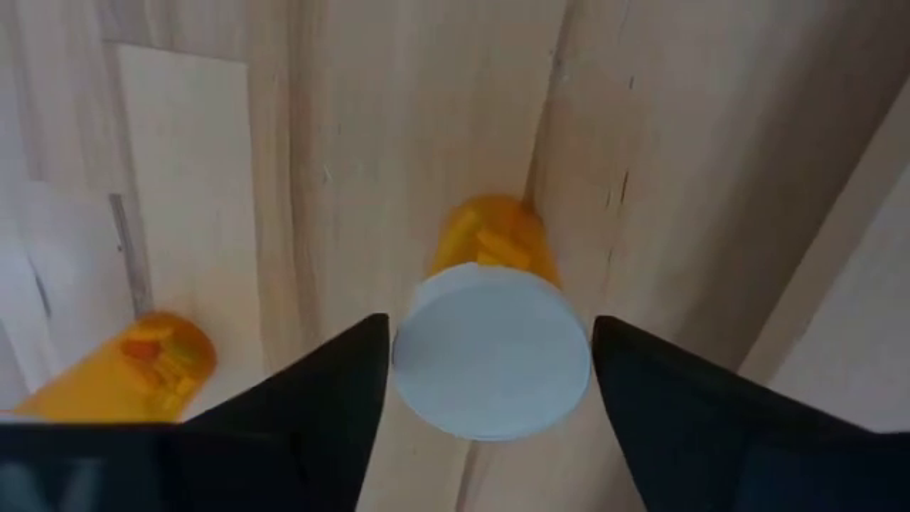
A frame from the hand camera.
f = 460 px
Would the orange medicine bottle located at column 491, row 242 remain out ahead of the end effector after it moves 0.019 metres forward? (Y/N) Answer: Y
